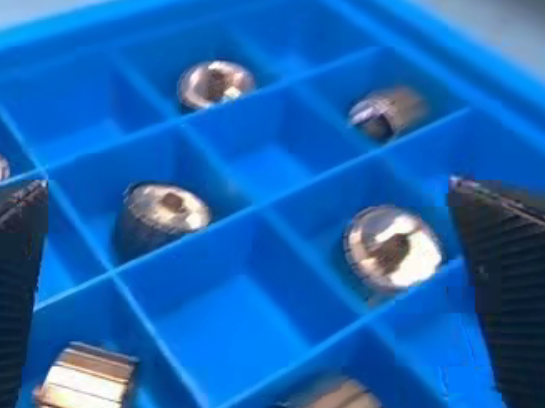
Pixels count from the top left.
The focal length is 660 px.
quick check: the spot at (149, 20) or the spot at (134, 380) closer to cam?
spot at (134, 380)
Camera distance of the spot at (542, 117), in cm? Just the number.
24.2
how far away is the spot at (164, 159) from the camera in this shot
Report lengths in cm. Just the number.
24.1
